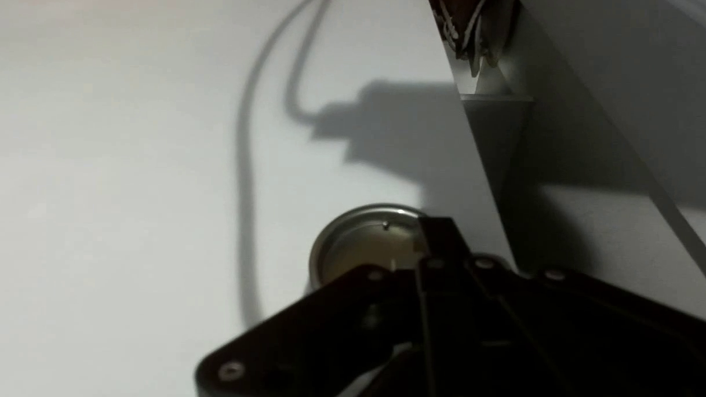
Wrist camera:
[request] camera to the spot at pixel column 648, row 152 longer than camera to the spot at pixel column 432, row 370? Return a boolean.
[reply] True
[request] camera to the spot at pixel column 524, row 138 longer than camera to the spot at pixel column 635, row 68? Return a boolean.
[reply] True
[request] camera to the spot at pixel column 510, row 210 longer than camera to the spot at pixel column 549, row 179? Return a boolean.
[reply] True
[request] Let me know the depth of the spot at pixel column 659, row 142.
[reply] About 357 mm
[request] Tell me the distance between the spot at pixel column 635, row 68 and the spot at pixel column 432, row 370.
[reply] About 420 mm
